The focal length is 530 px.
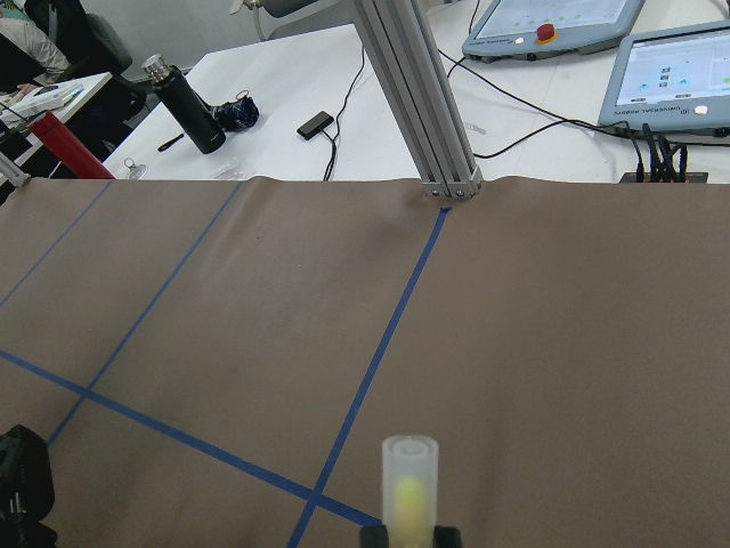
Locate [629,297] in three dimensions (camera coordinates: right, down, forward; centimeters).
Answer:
(23.6, 2.3, 47.0)

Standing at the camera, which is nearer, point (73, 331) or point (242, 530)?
point (242, 530)

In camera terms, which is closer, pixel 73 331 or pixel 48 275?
pixel 73 331

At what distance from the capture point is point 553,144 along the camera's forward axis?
786 mm

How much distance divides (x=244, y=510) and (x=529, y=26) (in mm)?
918

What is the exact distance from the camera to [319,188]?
2.548ft

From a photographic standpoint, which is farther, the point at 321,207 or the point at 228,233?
the point at 228,233

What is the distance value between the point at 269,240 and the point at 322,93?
1.916ft

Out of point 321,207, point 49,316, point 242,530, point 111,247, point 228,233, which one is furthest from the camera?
point 111,247

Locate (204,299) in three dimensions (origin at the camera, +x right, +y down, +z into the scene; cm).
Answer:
(-22.1, 3.8, 72.5)

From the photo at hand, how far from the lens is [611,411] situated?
0.417 meters

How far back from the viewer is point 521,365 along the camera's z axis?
47.3cm

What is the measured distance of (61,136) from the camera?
122.8cm

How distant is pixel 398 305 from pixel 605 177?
35.3cm

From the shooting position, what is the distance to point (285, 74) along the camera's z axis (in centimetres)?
135.2

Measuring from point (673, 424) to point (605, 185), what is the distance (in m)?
0.266

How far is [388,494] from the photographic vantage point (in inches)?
6.26

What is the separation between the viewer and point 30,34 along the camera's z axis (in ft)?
8.432

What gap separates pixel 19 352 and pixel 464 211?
73.1 centimetres

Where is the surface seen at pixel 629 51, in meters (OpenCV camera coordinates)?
(0.404, -0.337, 0.804)

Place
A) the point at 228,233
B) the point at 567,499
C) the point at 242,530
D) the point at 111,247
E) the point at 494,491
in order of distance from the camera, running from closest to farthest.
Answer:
the point at 567,499 < the point at 494,491 < the point at 242,530 < the point at 228,233 < the point at 111,247

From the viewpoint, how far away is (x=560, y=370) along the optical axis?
455mm

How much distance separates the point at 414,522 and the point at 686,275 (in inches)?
16.27
